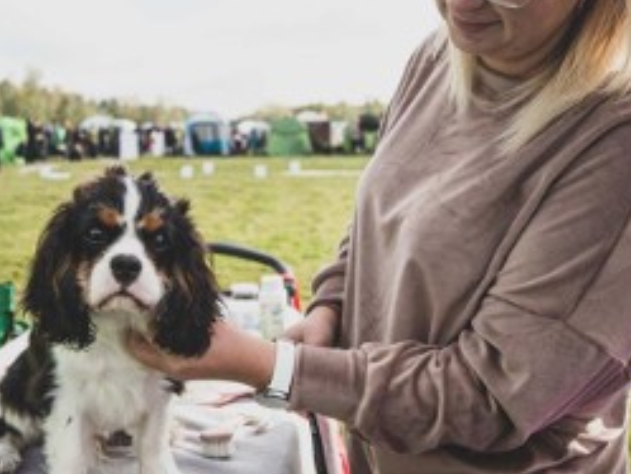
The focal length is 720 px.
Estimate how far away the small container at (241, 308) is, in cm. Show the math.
Endpoints: (241, 282), (241, 329)
Real size ~ 19.1 cm
Size in pixels = 329 - 282 = 47 px
Depth = focal length * real size / size in pixels = 720 * 19.1 / 47 = 292.6 cm
